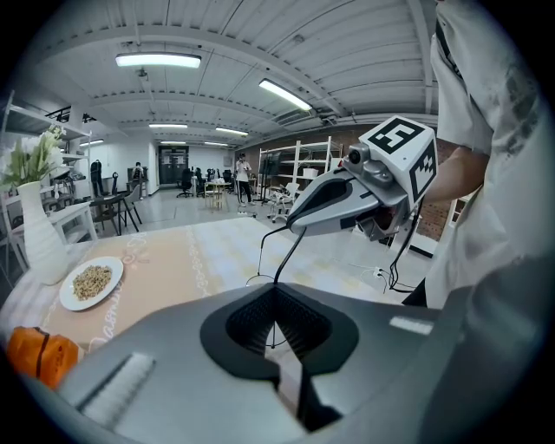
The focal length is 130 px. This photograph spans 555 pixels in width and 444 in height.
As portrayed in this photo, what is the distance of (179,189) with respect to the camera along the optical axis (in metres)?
5.08

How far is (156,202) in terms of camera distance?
11.419 feet

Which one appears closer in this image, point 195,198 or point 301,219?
point 301,219

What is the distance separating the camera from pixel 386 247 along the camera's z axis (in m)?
2.05

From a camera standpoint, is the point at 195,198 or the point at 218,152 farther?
the point at 218,152

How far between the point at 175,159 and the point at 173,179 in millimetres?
860

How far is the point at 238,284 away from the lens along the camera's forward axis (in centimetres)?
20.6

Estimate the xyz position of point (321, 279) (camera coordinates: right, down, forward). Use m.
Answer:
(0.093, 0.118, 0.229)

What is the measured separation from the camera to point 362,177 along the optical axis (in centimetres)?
13.5

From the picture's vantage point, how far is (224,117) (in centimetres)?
355.3

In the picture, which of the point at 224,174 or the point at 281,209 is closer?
the point at 281,209

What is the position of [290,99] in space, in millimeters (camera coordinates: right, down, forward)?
(342, -2393, 2061)

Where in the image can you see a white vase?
(40, 235)

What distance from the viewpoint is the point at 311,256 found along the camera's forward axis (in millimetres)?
303

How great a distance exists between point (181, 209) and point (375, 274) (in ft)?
14.07

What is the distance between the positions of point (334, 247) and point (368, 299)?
2.06m

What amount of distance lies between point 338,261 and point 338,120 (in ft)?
11.16

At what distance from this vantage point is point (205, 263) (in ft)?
0.80
